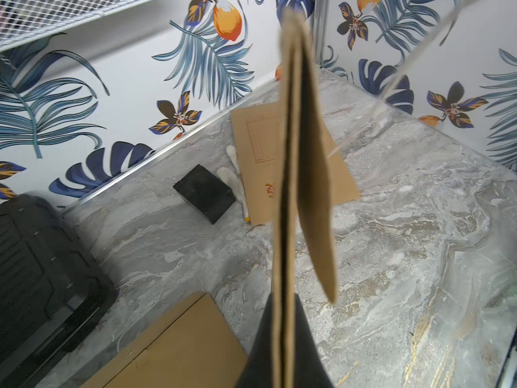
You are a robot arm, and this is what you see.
the small black box at (201, 188) end-to-end length - 0.108 metres.
